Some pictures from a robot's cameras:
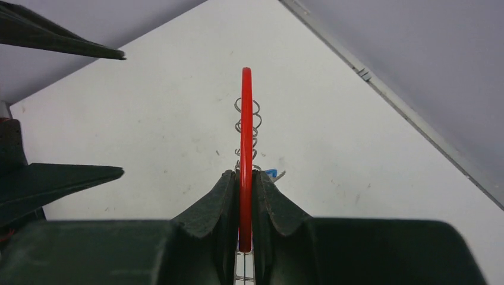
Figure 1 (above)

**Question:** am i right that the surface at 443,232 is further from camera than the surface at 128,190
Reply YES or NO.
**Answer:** NO

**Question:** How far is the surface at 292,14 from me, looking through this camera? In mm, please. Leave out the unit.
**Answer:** 657

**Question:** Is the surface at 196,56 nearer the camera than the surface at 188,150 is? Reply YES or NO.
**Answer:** NO

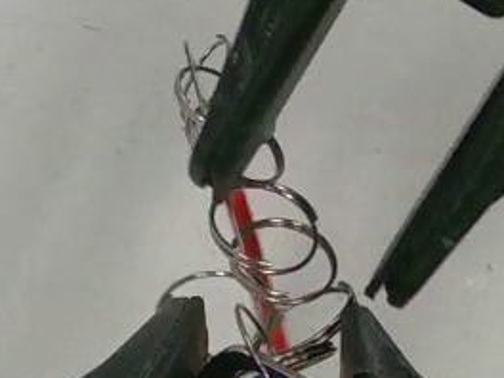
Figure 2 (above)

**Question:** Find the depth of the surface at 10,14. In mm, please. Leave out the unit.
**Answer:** 579

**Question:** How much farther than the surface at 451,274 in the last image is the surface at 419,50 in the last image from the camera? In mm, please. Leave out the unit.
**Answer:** 85

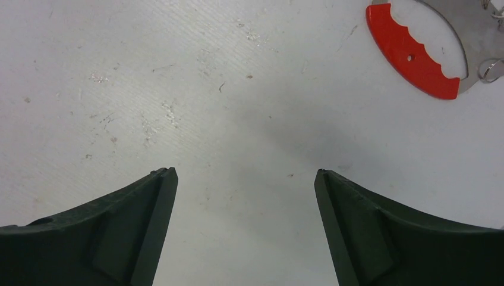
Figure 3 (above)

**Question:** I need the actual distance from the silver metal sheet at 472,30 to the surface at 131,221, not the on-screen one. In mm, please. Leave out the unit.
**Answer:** 304

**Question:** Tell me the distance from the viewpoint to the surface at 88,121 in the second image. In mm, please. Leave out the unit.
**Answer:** 547

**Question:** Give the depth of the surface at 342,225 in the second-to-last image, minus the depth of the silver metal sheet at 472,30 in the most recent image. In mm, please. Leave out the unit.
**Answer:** 307

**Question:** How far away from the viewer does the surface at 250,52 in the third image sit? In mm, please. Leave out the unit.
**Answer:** 236

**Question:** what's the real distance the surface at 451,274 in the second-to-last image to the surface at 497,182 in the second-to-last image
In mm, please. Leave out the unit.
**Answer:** 397

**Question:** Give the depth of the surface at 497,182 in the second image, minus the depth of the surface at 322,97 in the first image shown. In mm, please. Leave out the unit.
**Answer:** -413

